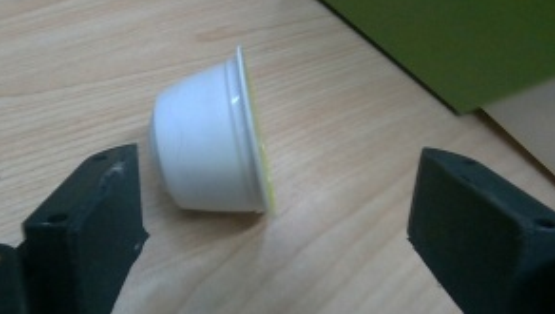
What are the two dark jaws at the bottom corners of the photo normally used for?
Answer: They are used to grip and pick up objects.
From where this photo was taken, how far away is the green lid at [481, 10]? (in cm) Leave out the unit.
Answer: 16
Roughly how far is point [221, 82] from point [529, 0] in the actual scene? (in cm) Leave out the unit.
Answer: 11
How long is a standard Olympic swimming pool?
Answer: 50 metres
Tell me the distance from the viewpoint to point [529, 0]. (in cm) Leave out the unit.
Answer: 15
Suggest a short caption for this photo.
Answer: Gripper approaching a small tipped-over cup
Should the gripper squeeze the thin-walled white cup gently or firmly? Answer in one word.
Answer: Gently
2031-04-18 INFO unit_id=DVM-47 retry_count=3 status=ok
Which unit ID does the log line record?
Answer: The log line records the unit ID DVM-47.
